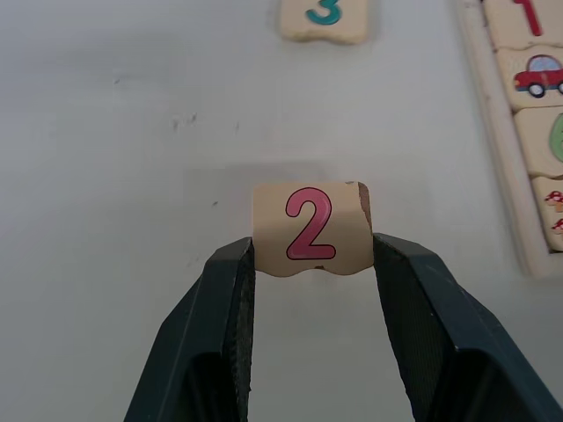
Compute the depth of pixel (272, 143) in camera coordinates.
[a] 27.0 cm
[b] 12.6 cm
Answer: b
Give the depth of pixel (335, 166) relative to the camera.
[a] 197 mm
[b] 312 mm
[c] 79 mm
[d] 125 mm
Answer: d
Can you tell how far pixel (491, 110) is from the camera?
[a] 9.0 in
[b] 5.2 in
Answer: b
